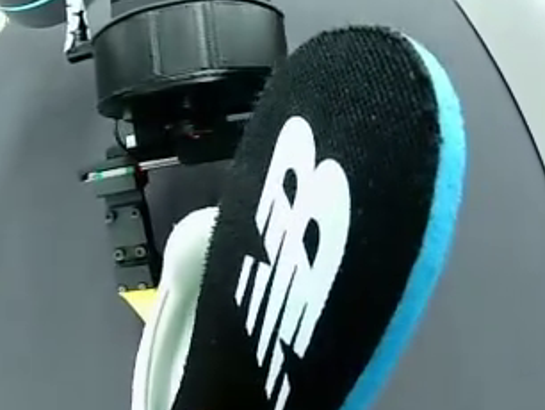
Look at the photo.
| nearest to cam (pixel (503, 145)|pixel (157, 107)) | Pixel (157, 107). |
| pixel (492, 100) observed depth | 325 millimeters. |
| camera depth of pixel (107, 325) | 224 millimeters. |
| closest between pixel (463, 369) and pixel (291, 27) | Pixel (463, 369). |
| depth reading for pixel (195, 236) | 134 millimeters. |
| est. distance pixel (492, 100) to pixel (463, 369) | 265 millimeters. |
